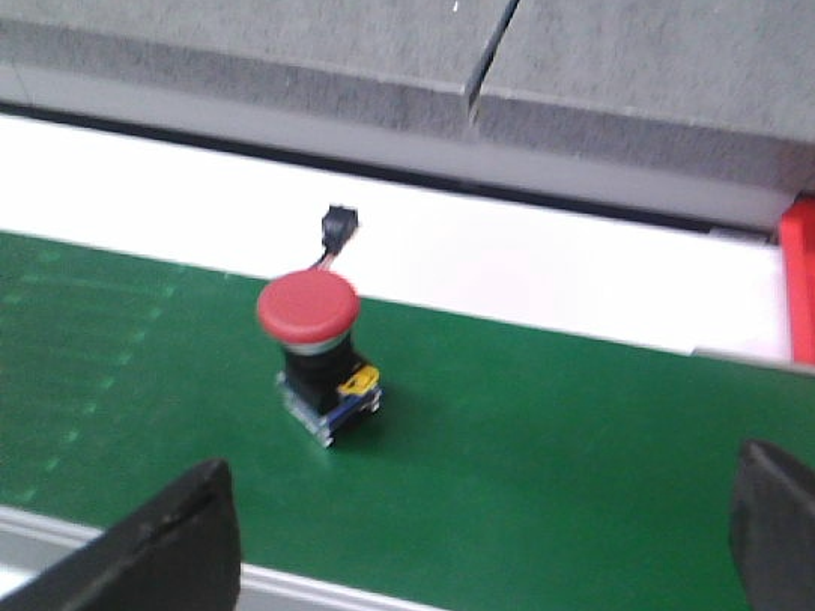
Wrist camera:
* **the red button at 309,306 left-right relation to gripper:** left
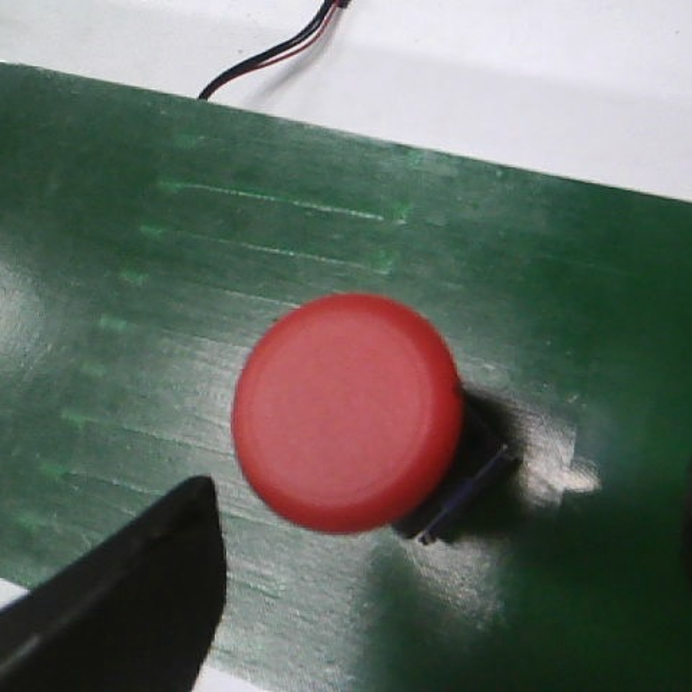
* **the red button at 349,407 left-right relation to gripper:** left
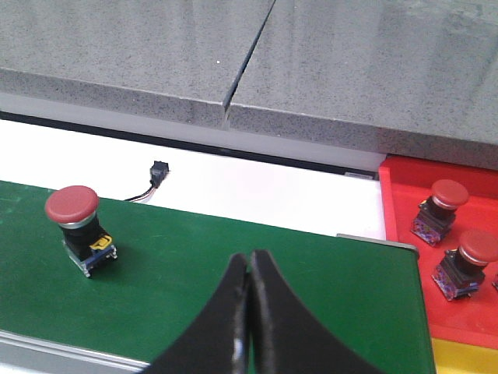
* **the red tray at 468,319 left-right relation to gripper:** right
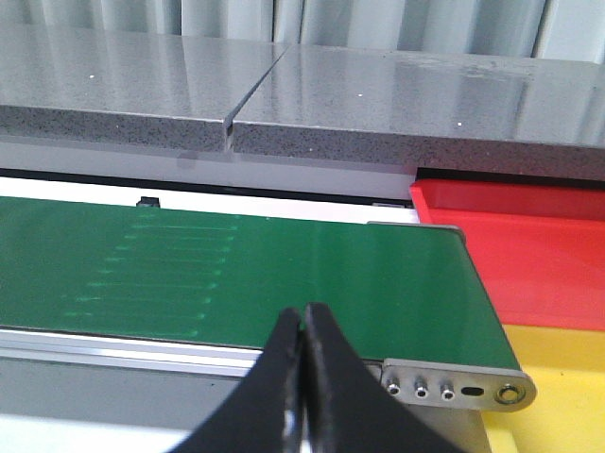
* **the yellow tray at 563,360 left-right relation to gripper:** right
